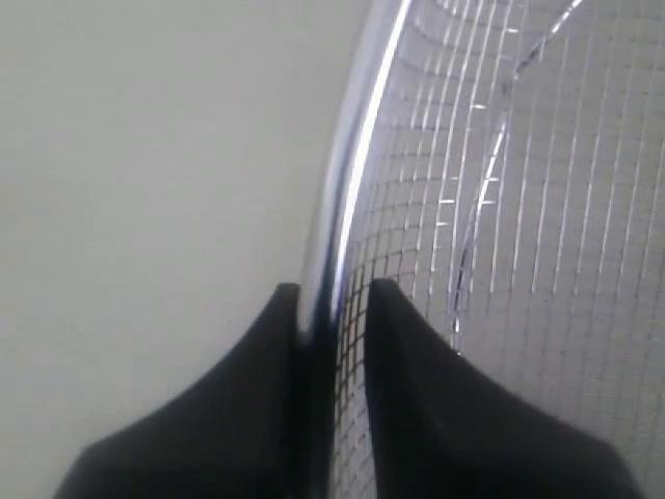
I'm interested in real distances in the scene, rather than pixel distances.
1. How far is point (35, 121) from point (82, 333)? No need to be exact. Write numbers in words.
ninety-six millimetres
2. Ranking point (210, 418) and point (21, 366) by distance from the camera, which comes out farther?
point (21, 366)
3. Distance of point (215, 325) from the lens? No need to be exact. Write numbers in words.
two hundred twenty-six millimetres
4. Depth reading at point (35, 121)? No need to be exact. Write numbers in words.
two hundred twenty-seven millimetres
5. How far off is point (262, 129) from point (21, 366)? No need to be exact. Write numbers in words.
one hundred fifty-two millimetres
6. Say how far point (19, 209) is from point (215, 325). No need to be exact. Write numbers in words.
one hundred one millimetres
